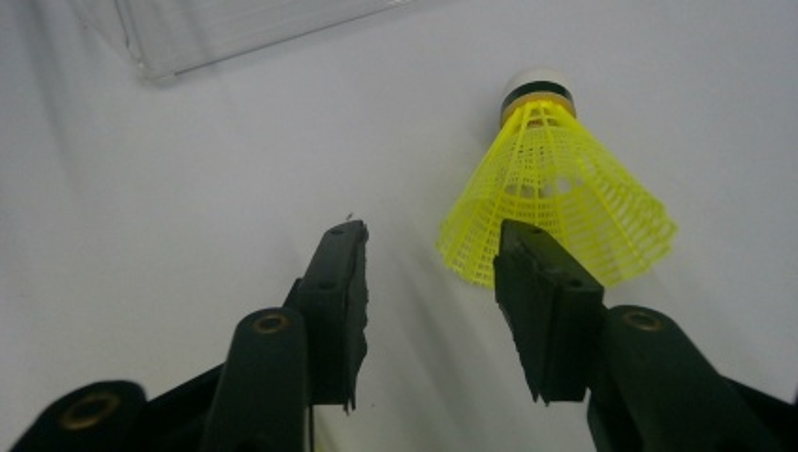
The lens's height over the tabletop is 0.149 meters.
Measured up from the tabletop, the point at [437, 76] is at 0.000 meters.
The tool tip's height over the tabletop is 0.039 meters.
